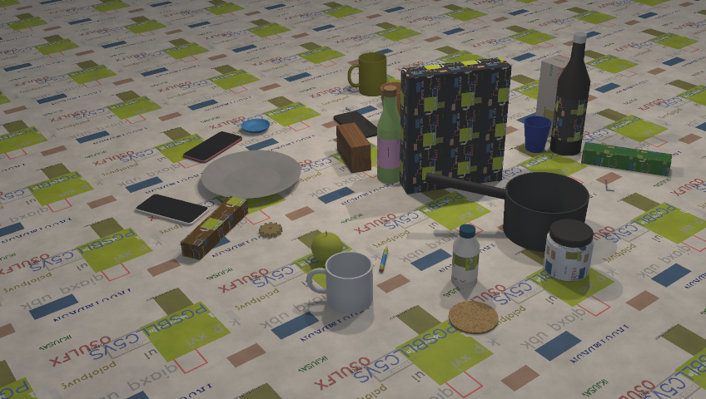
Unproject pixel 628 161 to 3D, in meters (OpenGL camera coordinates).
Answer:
(0.656, 0.090, -1.876)

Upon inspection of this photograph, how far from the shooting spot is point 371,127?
2.101 m

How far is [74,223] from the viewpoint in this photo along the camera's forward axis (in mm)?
1737

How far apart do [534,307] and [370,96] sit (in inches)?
40.34

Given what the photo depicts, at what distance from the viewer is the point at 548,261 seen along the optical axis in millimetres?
1521

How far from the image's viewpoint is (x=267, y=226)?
5.546ft

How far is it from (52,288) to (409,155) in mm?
795

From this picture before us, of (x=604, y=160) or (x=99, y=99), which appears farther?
(x=99, y=99)

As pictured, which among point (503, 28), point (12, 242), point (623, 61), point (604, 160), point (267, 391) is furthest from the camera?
point (503, 28)

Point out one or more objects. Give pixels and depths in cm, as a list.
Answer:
- bottle (465,258): 147.0 cm
- box (214,228): 164.1 cm

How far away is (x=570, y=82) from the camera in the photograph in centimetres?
186.5

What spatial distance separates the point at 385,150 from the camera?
181.4 cm

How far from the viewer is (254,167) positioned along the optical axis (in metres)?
1.932

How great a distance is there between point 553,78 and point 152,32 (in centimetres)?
151.9

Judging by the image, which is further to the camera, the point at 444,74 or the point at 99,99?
the point at 99,99

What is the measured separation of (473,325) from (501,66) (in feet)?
1.984

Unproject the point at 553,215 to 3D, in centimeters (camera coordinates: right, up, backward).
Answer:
(39.6, -3.2, -155.5)

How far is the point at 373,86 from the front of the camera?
2.281m
